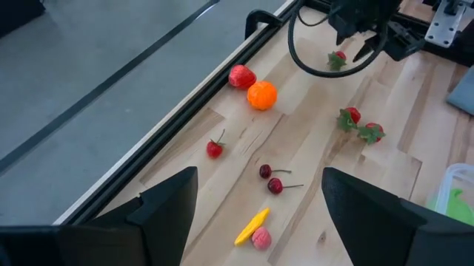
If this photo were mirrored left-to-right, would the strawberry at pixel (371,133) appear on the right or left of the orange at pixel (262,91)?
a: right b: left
b
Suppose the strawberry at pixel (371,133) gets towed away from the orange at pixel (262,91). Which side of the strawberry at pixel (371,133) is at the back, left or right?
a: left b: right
a
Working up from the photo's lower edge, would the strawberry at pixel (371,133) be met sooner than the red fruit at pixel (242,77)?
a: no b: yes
b
